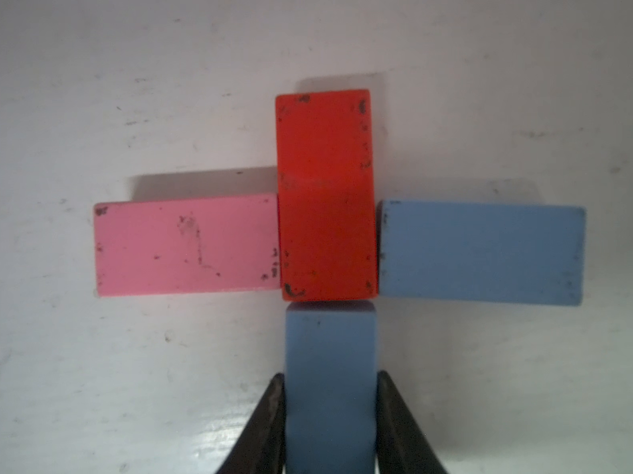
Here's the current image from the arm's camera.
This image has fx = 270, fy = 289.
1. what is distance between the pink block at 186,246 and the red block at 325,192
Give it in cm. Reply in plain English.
As the crow flies, the pink block at 186,246 to the red block at 325,192 is 4.6 cm.
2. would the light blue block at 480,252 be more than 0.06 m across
No.
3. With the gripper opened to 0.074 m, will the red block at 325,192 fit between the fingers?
Yes.
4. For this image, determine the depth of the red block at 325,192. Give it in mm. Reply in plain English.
From the viewpoint of this photo, the red block at 325,192 is 82 mm away.
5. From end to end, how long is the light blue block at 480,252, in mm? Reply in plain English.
Based on the photo, the length of the light blue block at 480,252 is estimated at 61 mm.
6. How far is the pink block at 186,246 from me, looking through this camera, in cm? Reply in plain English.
The pink block at 186,246 appears at a camera distance of 8.4 cm.
